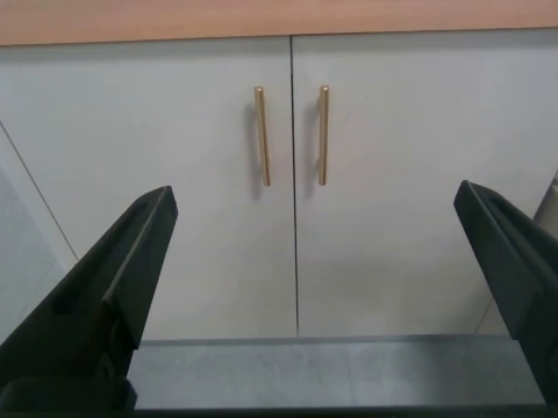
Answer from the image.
1. For this image, determine the depth of the cabinet doors located at <286, 172>. [cm]
58.0
2. From point <313, 44>, how far is the cabinet doors located at <286, 172>, in cm?
19.3
3. Point <202, 295> — depth, in cm?
78.0
4. Distance to point <356, 361> exceeds distance to point <390, 296> by how much, in cm?
13.1
5. Depth of point <155, 386> from the viewer, in cm?
90.3
6. Identify the one closer to the camera: point <171, 271> or point <313, 44>.
point <313, 44>
7. What is the distance between point <390, 296> and point <202, 295>, measured point to point, in cm?
39.5
